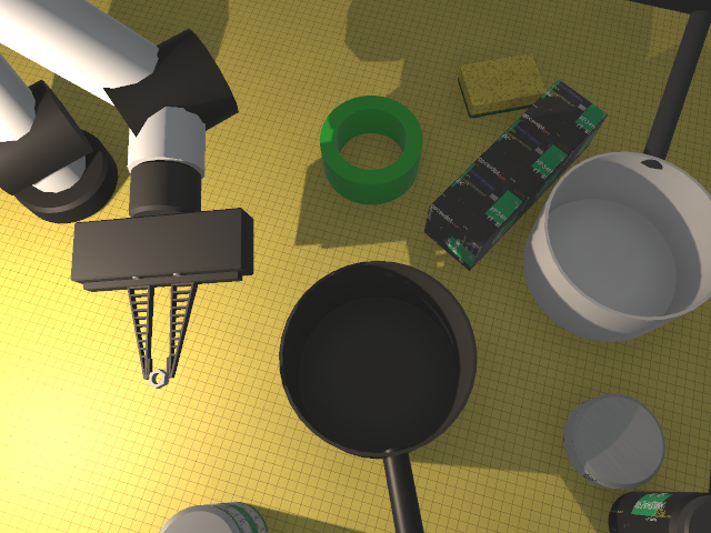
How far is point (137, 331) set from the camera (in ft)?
1.564

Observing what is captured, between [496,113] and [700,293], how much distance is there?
30.2 cm

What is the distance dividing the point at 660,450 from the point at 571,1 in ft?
1.824

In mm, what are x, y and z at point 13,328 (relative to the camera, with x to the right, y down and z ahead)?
(-351, 63, 629)

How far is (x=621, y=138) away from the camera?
68.6 centimetres

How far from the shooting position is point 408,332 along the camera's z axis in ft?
2.001

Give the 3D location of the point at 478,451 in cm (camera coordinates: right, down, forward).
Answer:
(11.9, 17.8, 57.1)

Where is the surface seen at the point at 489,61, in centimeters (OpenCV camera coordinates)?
(15.8, -24.1, 69.5)

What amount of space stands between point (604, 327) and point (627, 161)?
0.167 m

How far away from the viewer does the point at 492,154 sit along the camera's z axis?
0.608 meters

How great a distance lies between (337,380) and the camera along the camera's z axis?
0.595m

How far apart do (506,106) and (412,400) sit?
0.356m

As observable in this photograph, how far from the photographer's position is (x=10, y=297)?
25.24 inches

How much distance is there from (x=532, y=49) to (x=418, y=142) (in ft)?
0.746

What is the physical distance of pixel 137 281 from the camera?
48.3cm

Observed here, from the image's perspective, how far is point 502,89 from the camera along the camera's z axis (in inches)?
26.81

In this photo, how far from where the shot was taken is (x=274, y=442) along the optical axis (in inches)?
22.86

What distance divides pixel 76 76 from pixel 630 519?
576mm
